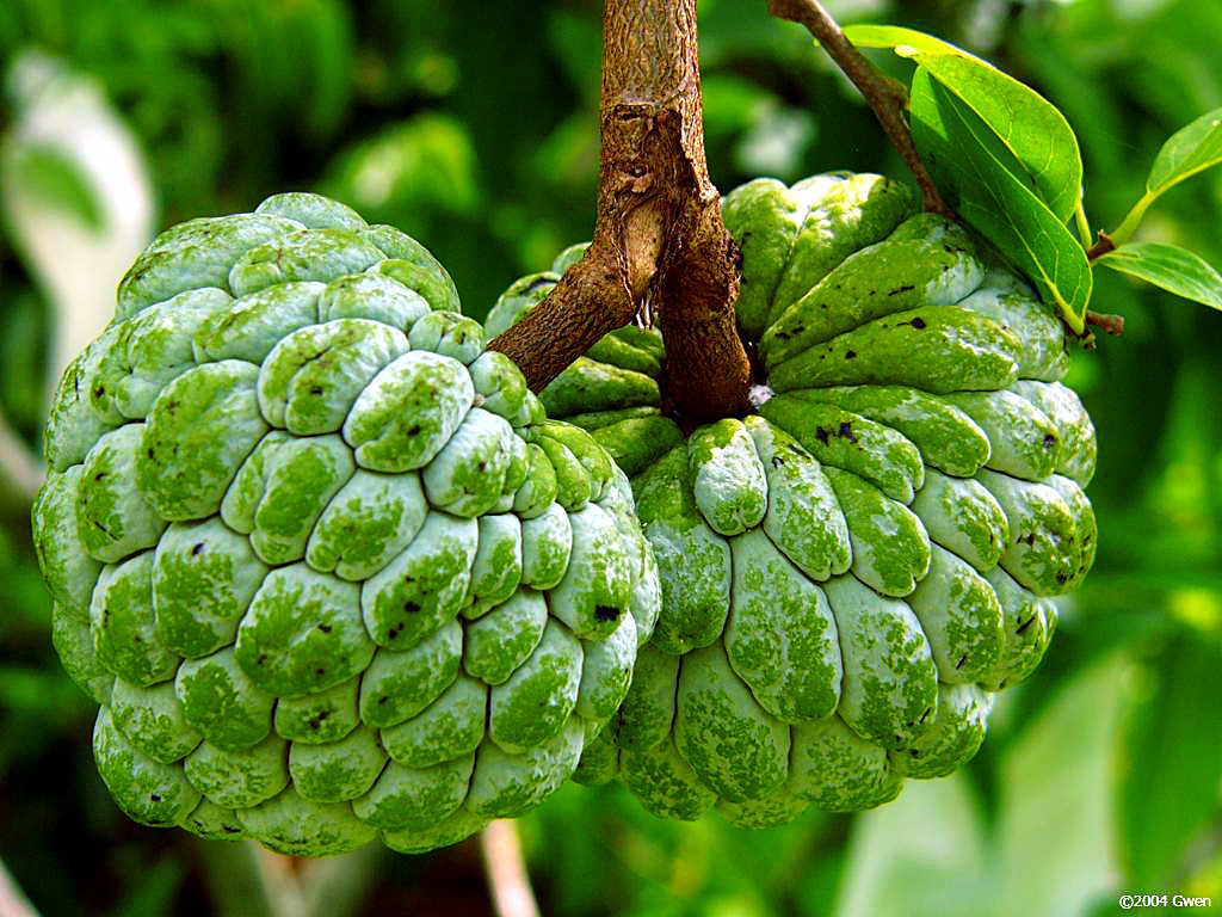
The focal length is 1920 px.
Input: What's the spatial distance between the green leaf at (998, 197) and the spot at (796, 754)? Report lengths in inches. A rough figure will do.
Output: 3
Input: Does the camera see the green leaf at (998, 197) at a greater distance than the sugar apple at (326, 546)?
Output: Yes
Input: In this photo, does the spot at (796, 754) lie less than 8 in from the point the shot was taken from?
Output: No
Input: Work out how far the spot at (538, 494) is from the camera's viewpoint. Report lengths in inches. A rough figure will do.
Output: 9
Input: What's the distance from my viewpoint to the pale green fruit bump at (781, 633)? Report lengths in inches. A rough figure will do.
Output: 10
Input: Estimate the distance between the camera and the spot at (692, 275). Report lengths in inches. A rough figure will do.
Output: 10
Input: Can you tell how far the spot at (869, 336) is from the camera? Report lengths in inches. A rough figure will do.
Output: 11
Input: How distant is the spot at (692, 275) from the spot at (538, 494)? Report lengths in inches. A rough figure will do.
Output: 2
